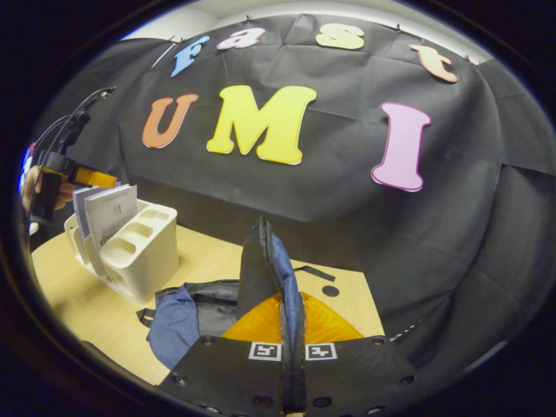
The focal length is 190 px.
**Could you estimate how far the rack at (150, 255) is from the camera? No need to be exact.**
Looks like 327 mm.

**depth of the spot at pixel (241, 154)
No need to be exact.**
It's about 601 mm away.

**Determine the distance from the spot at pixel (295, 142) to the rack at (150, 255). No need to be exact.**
About 513 mm.

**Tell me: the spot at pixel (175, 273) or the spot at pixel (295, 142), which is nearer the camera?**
The spot at pixel (175, 273) is closer.

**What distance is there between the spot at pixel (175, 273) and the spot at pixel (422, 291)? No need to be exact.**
About 842 mm, straight-line.

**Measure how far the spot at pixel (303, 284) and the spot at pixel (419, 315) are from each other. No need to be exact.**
roughly 547 mm

